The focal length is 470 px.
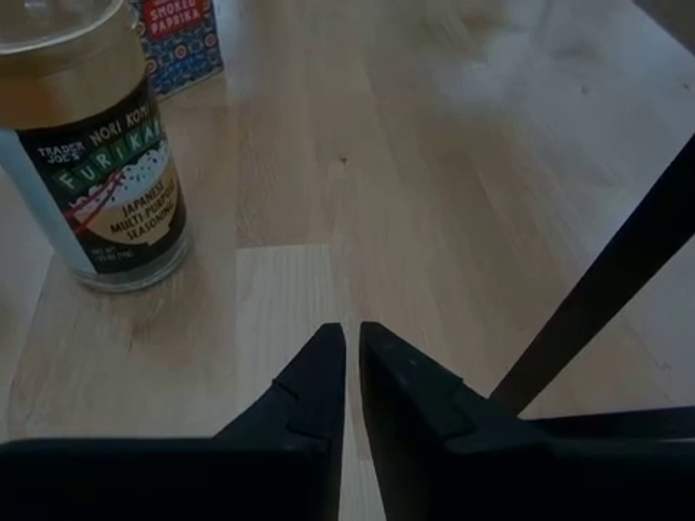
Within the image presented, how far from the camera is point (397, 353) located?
3.48 inches

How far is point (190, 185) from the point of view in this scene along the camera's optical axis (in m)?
0.247

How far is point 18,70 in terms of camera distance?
123 mm

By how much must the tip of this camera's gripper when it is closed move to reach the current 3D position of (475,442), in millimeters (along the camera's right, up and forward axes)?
(15, -3, -52)

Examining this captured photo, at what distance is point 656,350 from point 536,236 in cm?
7.2

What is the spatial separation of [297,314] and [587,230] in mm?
157

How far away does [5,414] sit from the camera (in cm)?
16.6

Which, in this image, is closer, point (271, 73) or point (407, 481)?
point (407, 481)

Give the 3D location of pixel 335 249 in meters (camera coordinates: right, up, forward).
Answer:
(-0.006, 0.005, 0.230)

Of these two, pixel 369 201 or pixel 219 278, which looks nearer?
pixel 219 278

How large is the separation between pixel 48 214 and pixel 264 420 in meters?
0.150

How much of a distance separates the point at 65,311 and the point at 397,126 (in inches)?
8.25

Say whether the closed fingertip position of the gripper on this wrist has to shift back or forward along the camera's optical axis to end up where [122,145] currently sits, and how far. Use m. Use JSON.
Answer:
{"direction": "forward", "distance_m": 0.048}

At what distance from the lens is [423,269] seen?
22.8 centimetres

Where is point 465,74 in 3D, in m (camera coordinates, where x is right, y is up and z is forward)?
(0.081, 0.129, 0.335)

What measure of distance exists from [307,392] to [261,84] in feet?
0.913

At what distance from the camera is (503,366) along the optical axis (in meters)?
0.200

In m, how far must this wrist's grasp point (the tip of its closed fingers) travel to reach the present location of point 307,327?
0.095

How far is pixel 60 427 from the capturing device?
166 mm

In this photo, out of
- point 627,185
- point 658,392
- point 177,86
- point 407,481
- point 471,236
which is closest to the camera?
point 407,481

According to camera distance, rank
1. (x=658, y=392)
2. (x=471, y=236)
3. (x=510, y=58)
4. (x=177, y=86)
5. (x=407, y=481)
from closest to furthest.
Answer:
(x=407, y=481), (x=658, y=392), (x=471, y=236), (x=177, y=86), (x=510, y=58)

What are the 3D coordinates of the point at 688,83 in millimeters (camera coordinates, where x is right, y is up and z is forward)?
(238, 124, 350)

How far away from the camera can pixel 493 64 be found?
34.6cm

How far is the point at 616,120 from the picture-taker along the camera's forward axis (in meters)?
0.315

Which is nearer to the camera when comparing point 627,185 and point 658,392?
point 658,392

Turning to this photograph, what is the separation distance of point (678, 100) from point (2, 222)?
16.59 inches

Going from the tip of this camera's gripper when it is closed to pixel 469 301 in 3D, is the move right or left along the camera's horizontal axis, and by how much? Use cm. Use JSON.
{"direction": "right", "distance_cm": 5.4}
